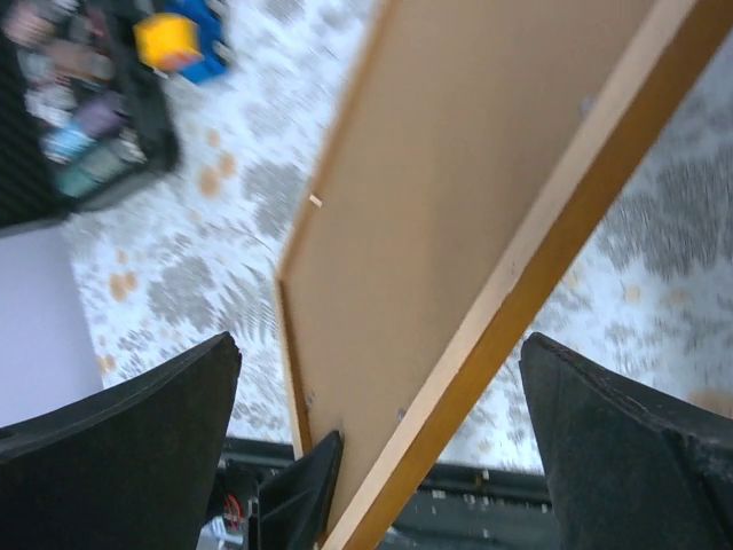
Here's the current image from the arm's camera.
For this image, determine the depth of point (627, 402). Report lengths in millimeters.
86 millimeters.
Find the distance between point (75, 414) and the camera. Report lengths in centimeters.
8.5 centimeters.
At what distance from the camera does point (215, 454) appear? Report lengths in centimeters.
12.3 centimeters.
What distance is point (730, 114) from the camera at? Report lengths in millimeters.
320 millimeters.
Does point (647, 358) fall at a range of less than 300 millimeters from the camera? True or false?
False.
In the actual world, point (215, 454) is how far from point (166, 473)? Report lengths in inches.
1.1 inches.
